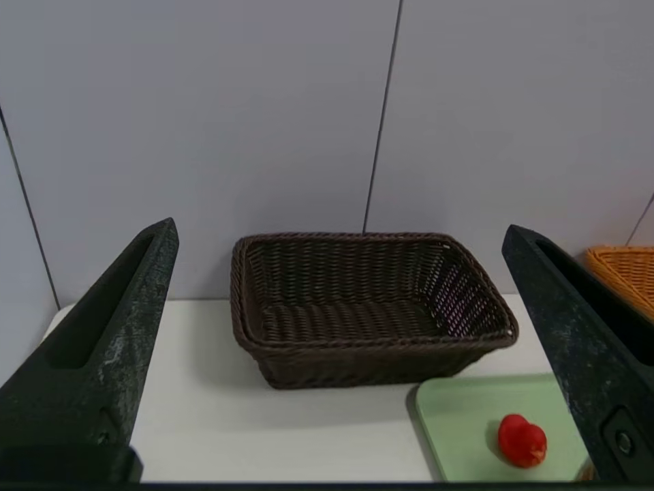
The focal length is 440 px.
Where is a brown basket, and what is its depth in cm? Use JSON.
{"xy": [368, 309], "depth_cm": 58.8}
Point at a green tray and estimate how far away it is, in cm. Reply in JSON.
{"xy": [461, 404], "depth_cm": 48.1}
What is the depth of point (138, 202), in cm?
51.8
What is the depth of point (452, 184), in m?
0.555
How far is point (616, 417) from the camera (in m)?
0.078
